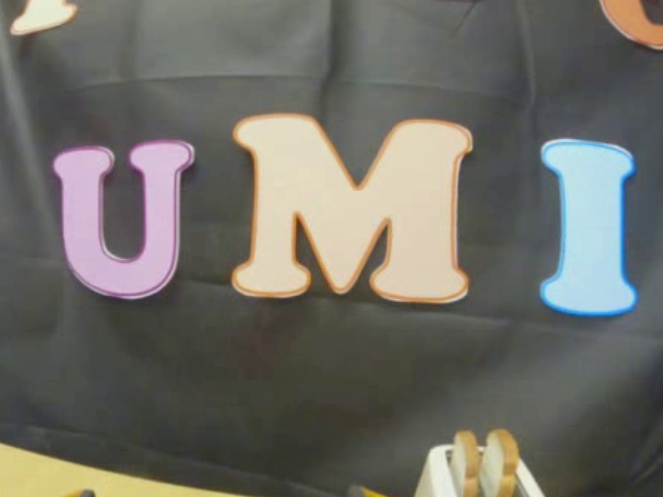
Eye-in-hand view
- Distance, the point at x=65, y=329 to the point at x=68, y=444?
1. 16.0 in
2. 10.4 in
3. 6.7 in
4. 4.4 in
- 2. 10.4 in
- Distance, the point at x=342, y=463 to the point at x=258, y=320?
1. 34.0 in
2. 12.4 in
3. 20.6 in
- 2. 12.4 in
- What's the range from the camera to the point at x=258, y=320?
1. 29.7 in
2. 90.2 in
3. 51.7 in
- 1. 29.7 in
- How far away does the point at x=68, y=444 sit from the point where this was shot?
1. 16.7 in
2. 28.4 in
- 2. 28.4 in
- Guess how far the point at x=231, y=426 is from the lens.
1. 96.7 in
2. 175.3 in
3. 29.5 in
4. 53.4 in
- 3. 29.5 in
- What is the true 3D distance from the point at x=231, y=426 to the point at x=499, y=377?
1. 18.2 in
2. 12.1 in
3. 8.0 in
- 1. 18.2 in
